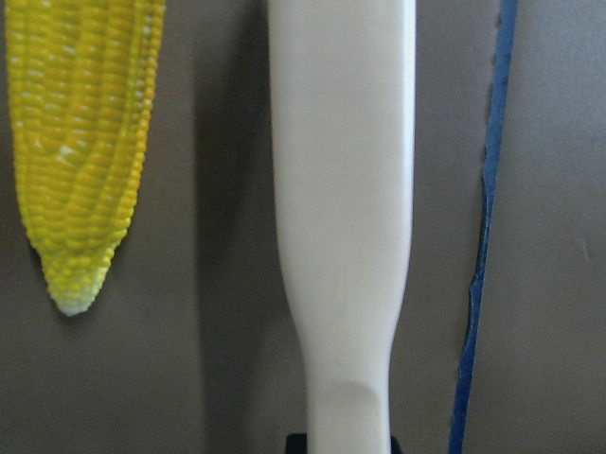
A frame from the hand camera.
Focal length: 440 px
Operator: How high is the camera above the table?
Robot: 0.214 meters
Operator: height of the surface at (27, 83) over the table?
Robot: 0.033 meters
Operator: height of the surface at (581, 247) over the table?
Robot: 0.000 meters
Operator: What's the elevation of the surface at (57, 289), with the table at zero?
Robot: 0.024 meters
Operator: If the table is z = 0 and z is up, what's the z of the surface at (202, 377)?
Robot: 0.000 meters
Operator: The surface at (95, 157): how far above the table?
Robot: 0.034 meters
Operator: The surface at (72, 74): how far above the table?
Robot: 0.036 meters
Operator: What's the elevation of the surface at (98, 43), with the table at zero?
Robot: 0.037 meters
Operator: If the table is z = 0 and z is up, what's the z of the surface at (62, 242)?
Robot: 0.032 meters
